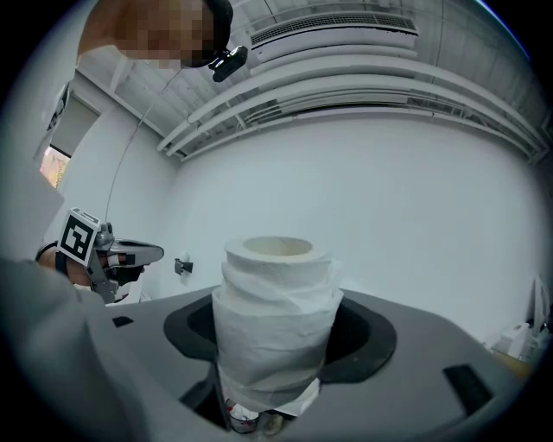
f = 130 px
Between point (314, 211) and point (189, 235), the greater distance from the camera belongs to point (189, 235).
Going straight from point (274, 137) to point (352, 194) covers 906 millimetres.
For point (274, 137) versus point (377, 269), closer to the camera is point (377, 269).
